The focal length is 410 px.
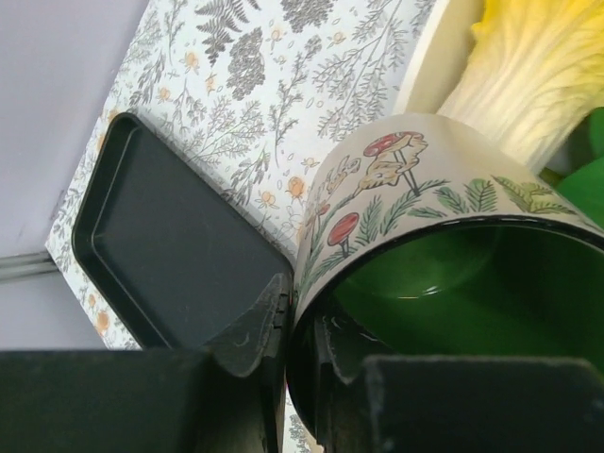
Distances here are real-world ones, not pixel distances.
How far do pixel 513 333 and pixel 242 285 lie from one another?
13.32 inches

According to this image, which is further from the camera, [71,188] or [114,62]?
[71,188]

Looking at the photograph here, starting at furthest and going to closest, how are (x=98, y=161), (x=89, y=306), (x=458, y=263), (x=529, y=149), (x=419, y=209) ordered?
(x=89, y=306)
(x=98, y=161)
(x=529, y=149)
(x=458, y=263)
(x=419, y=209)

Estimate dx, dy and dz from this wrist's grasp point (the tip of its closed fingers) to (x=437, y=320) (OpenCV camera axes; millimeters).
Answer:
(58, 20, 22)

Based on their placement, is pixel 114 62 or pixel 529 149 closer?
pixel 529 149

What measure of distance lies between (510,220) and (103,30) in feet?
1.847

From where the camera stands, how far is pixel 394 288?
18.1 cm

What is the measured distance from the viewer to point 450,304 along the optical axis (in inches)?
6.82

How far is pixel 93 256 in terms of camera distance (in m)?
0.594

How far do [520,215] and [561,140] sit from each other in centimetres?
18.2

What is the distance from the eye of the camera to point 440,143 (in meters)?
0.128

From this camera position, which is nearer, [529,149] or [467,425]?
[467,425]

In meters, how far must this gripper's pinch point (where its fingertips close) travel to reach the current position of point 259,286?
0.301

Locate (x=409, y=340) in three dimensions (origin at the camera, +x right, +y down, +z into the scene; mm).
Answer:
(44, 47, 166)

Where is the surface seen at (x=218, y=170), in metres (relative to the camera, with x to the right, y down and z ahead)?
(-0.095, -0.064, 0.465)

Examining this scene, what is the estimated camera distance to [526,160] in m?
0.232

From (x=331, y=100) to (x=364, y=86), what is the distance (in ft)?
0.114

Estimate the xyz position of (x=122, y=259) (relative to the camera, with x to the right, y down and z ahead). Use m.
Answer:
(-0.253, 0.046, 0.571)

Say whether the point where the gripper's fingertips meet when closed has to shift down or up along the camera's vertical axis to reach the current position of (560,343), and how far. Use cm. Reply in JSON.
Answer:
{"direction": "down", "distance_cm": 2.0}

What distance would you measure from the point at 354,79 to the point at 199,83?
0.197m

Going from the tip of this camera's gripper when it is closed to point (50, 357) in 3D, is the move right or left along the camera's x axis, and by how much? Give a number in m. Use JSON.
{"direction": "left", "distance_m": 0.020}

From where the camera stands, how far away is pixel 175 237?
1.672 ft

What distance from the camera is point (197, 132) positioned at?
477 millimetres

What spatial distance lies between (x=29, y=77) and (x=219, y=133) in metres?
0.246

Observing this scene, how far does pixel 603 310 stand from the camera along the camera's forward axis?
0.394 feet

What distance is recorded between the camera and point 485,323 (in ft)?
0.528

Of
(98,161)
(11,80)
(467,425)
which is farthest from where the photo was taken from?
(98,161)
